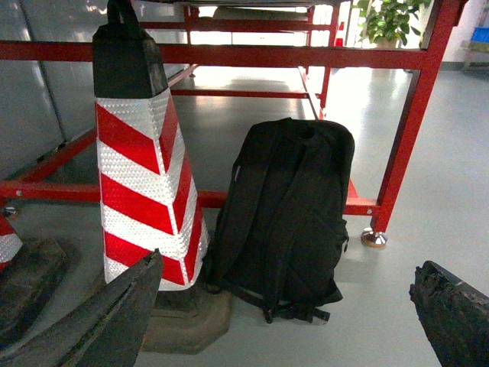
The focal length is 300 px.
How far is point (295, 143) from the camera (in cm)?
65.8
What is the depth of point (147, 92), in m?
0.51
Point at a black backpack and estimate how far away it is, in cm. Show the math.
Pixel: (286, 222)
Edges: (269, 322), (288, 118)
Size in pixels = sqrt((288 - 269)^2 + (322 - 118)^2) = 205 px
Actual size: about 47.4 cm
Depth = focal length * actual size / size in pixels = 300 * 47.4 / 205 = 69.4 cm
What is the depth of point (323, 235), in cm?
68.1
